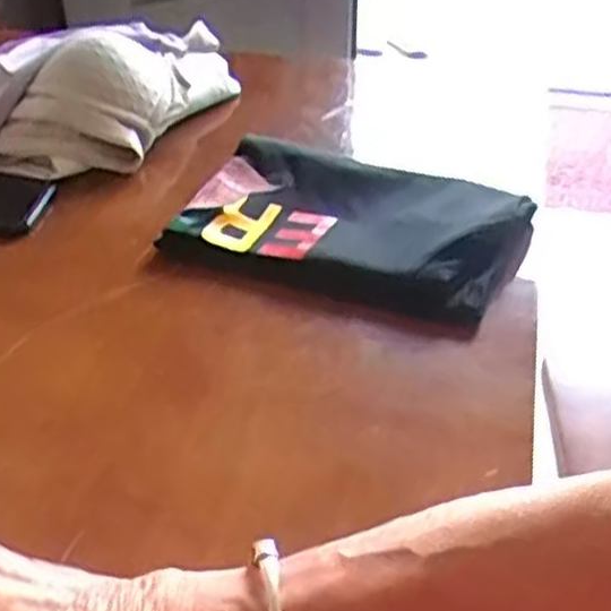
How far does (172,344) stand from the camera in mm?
562

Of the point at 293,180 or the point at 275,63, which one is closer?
the point at 293,180

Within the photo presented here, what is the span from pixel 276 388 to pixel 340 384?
39 mm

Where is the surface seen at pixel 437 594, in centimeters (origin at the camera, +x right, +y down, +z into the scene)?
(4.6, 10.2, 30.0)

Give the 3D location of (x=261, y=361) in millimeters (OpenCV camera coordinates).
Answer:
(-27, 35, 543)

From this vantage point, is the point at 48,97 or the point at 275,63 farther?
the point at 275,63

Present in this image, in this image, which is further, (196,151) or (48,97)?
(196,151)

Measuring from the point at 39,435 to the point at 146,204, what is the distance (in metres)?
0.28

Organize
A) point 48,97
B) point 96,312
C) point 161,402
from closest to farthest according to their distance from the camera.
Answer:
1. point 161,402
2. point 96,312
3. point 48,97

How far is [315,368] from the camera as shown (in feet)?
1.74

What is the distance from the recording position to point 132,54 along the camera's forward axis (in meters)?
0.79

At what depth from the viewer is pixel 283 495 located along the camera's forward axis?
0.46 meters

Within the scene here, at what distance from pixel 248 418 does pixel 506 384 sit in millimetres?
166

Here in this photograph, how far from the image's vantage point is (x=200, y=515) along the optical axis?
45.3 centimetres

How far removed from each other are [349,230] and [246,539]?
0.29 metres

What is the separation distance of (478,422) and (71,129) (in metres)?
0.43

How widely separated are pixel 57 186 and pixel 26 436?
0.32m

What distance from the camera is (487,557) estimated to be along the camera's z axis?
29.8 centimetres

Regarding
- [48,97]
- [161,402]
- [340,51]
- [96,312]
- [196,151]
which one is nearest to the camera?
[161,402]

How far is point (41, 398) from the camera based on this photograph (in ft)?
1.66

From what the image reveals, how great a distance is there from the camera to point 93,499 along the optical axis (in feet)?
1.47

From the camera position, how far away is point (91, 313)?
583 mm

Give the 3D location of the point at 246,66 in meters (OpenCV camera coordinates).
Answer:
(-0.064, -0.260, 0.962)
